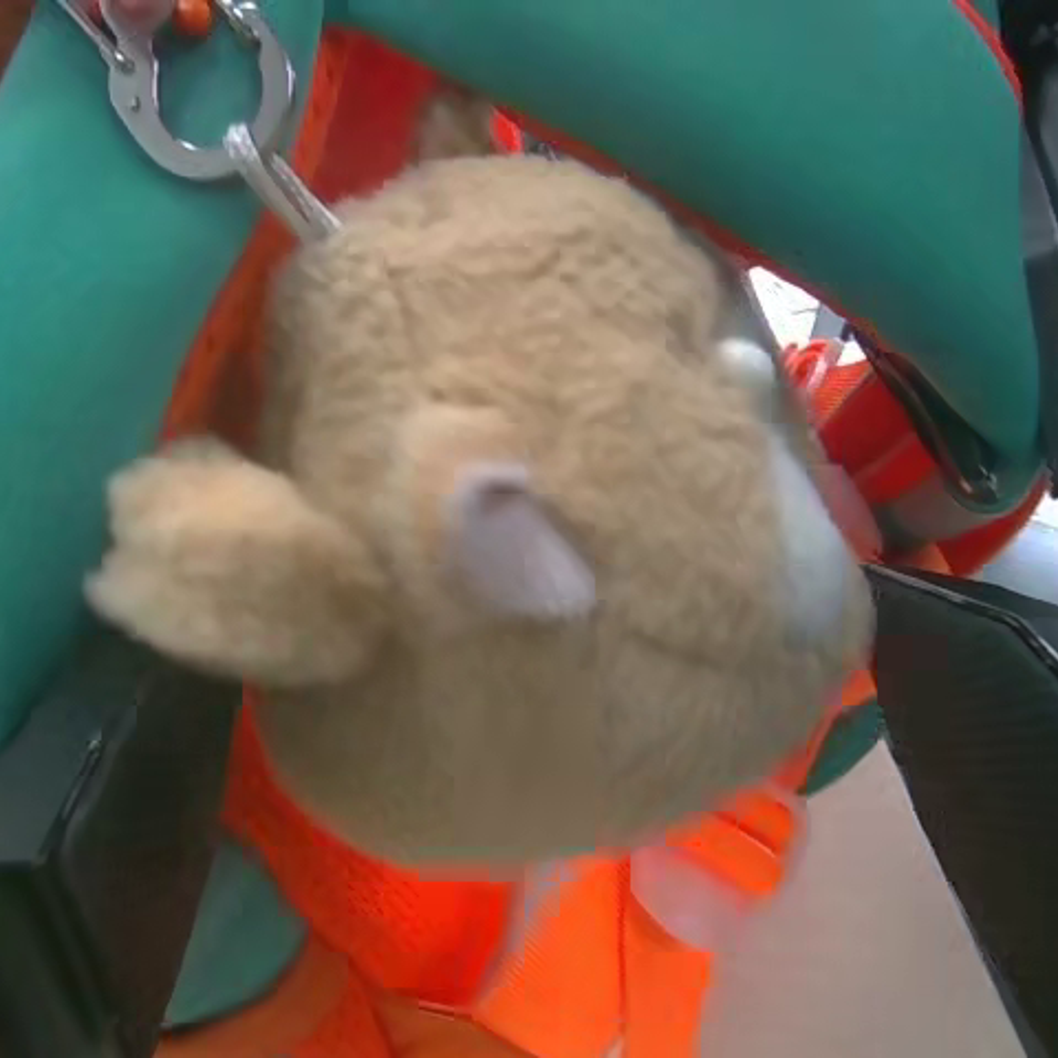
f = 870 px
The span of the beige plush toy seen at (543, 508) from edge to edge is 2.5in.
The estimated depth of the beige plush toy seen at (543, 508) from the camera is 2.8in.
